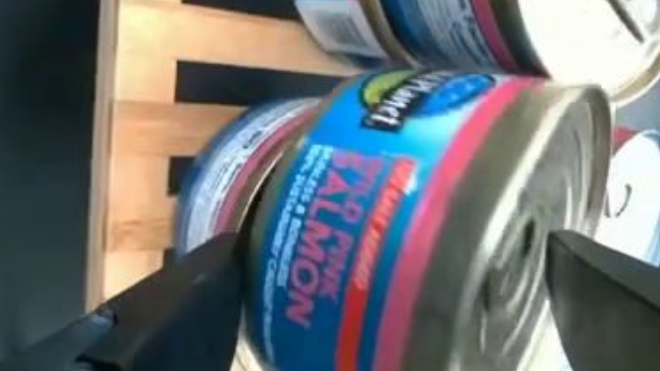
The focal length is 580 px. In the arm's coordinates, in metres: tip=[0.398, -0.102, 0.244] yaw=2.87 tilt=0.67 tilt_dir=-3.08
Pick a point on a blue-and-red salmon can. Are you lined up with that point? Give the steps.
Blue-and-red salmon can: pixel (422, 255)
Spot straight below the gripper: (71, 144)
Error right in the image ≈ -0.011 m, after correcting for the viewing angle (in raw pixels, the point is right of the landing spot)
Error up in the image ≈ 0.008 m, after correcting for the viewing angle (in raw pixels, the point is below the landing spot)
Image right, in the arm's axes = (cos(yaw), sin(yaw)) = (cos(2.87), sin(2.87)) = (-0.963, 0.268)
Image up, in the arm's axes = (-sin(yaw), cos(yaw)) = (-0.268, -0.963)
Move = error right × image right + error up × image up = -0.011 × (-0.963, 0.268) + 0.008 × (-0.268, -0.963) = (0.008, -0.011) m
Goal = tip + move = (0.398, -0.102) + (0.008, -0.011) = (0.406, -0.113) m
Length of the move = √(0.008² + (-0.011)²) = 0.014 m
Lined up (within 0.02 m)? 0.014 < 0.02, so yes
